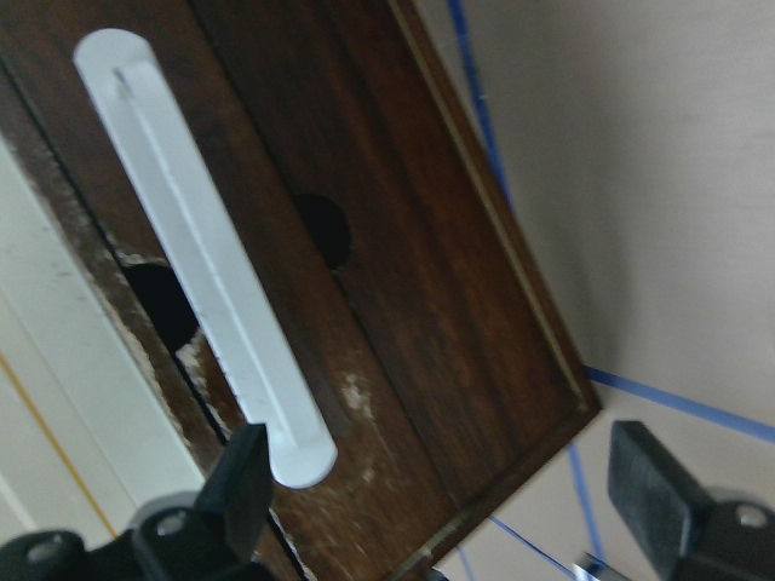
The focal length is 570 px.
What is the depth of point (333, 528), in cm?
25.9
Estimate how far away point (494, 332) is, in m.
0.31
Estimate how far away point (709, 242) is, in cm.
23.7
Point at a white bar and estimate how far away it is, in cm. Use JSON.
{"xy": [143, 121], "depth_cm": 21.6}
